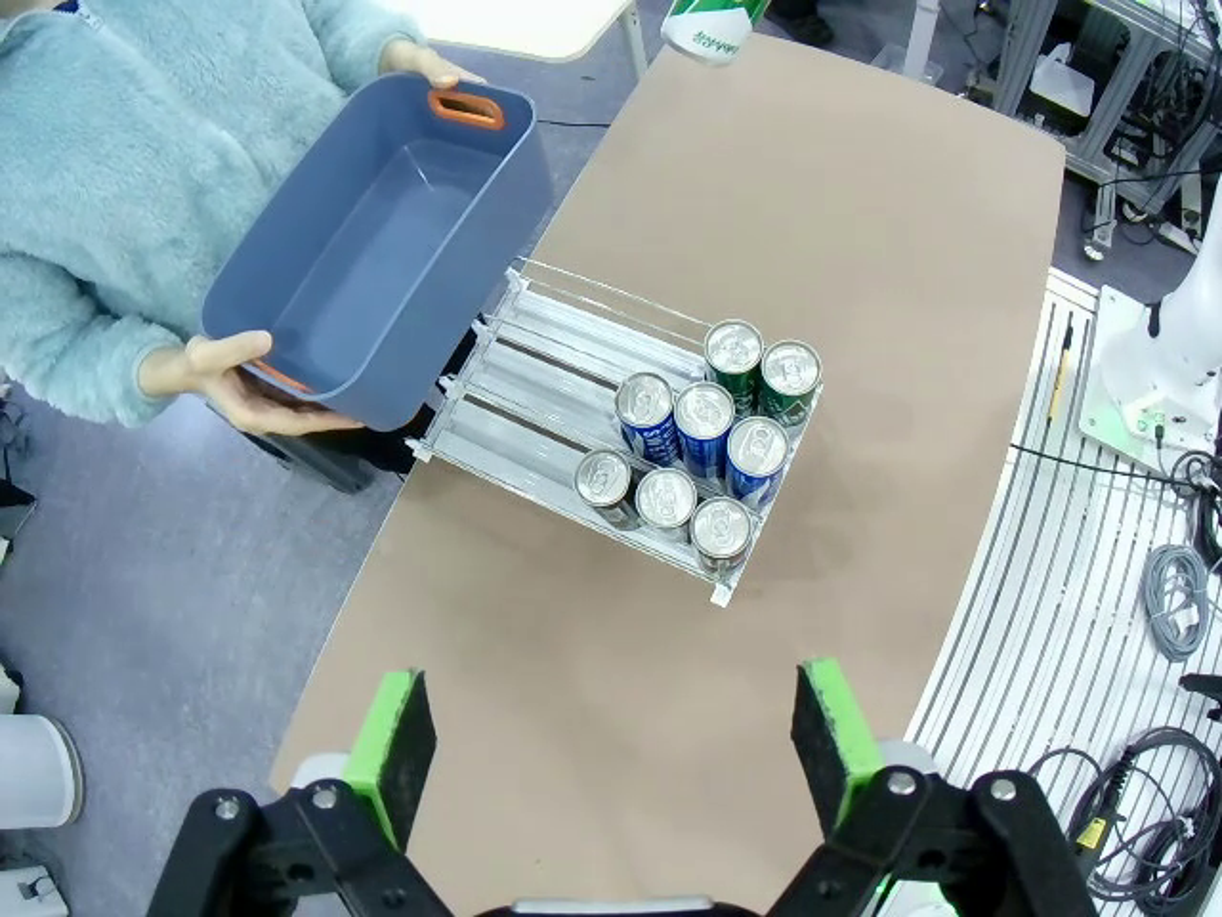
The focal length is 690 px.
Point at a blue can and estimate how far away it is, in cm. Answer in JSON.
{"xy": [642, 400], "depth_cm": 58.5}
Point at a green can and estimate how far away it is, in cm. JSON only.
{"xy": [791, 371], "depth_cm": 57.2}
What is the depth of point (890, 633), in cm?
63.3
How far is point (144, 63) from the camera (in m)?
0.408
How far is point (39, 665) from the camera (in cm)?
174.3
